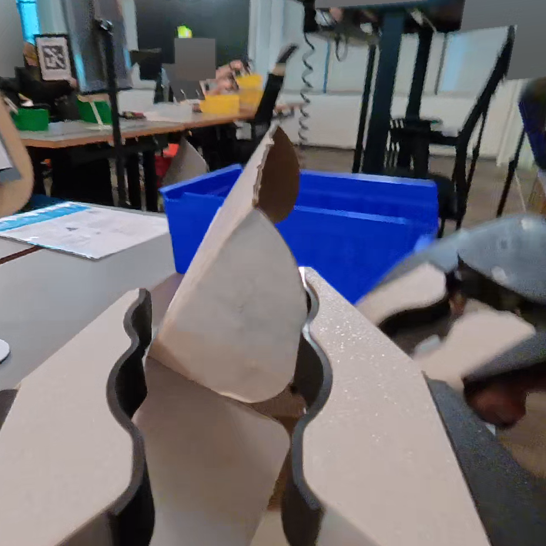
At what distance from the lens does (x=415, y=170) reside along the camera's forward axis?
2128mm

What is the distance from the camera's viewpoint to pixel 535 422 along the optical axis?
155.3 cm

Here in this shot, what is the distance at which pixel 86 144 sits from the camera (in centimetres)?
256.6

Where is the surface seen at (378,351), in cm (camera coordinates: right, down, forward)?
(2.2, 1.8, 10.5)

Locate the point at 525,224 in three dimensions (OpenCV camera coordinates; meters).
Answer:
(0.129, -0.021, 0.271)

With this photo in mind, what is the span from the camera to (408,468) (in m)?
0.08

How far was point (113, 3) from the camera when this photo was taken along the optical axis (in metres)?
1.40

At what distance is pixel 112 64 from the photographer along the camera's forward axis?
53.88 inches

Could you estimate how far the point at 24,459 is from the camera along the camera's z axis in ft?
0.23

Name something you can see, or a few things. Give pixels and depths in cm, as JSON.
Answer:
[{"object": "blue bin", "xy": [345, 222], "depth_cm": 48.5}]

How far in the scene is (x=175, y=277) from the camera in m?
0.58
